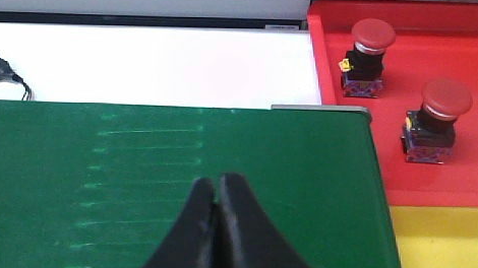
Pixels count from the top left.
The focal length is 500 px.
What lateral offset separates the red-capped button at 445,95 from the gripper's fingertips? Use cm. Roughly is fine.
Right by 18 cm.

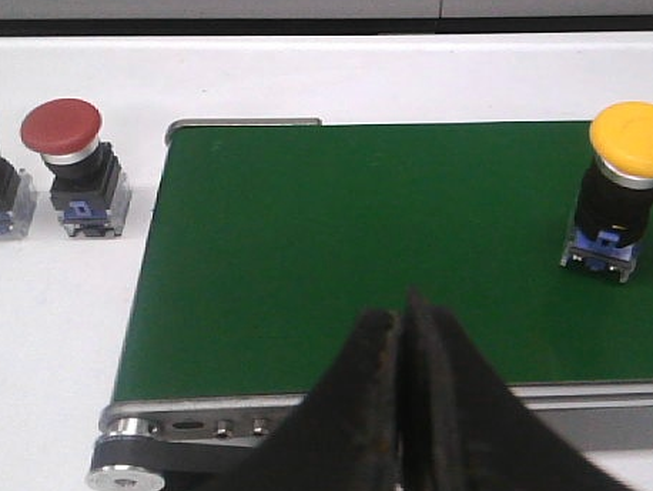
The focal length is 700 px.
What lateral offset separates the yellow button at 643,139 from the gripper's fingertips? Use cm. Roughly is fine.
Right by 10 cm.

